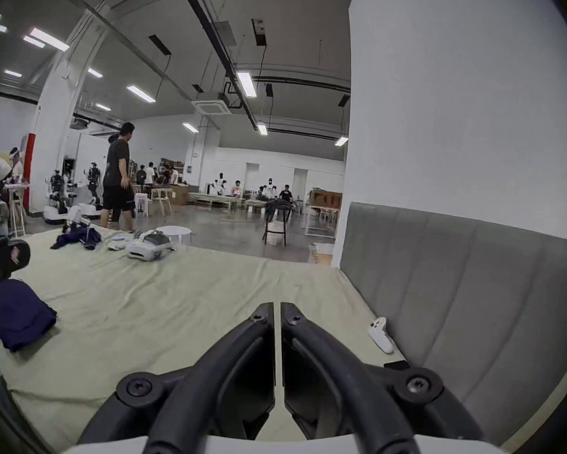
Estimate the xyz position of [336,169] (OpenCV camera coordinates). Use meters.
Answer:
(2.023, -2.162, 7.082)

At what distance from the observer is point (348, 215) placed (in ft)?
3.461

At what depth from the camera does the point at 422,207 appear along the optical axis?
1.638ft

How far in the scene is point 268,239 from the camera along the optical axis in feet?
10.903

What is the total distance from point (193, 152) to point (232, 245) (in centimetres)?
562.1

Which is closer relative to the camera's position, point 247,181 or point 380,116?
point 380,116

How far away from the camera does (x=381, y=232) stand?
670mm

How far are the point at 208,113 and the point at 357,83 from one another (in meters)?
5.612

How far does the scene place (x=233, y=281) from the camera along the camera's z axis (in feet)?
2.498

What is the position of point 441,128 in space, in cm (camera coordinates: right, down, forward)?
(45.6, -27.5, 39.8)

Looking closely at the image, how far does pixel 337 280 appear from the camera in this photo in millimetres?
916

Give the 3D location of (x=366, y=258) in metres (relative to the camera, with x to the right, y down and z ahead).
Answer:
(0.342, 0.134, 0.767)

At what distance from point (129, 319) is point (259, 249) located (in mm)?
2655

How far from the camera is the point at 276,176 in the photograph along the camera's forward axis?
697.6 centimetres

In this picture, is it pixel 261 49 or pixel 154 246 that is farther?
pixel 261 49

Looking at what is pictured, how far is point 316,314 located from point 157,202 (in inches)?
215.80

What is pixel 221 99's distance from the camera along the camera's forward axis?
15.283ft

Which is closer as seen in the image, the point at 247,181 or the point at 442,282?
the point at 442,282

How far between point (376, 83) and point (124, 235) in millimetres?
1822

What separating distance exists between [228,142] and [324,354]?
8.071 m

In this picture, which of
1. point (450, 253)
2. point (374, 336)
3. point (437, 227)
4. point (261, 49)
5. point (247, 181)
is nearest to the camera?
point (450, 253)

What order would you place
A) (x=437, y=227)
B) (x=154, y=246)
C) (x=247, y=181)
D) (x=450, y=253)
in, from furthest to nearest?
(x=247, y=181) → (x=154, y=246) → (x=437, y=227) → (x=450, y=253)

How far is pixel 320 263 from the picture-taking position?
2543 mm
